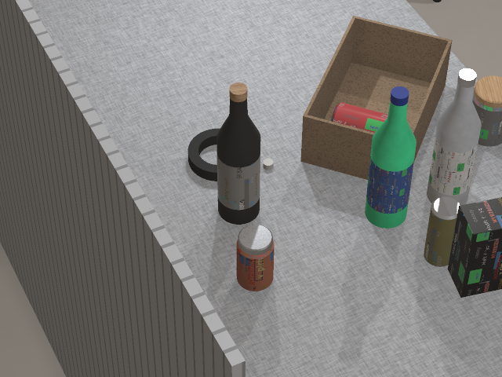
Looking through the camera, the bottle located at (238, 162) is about 2.31 meters away.
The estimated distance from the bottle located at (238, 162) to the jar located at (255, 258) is 0.17 meters.
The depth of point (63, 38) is 2.77 meters.
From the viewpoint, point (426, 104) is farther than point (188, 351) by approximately 0.50 meters.
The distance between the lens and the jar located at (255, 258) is 2.26 meters.
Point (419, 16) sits 2.82 meters from the camera.
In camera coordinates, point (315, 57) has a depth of 2.73 meters.
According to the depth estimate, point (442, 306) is 2.31 meters from the camera.
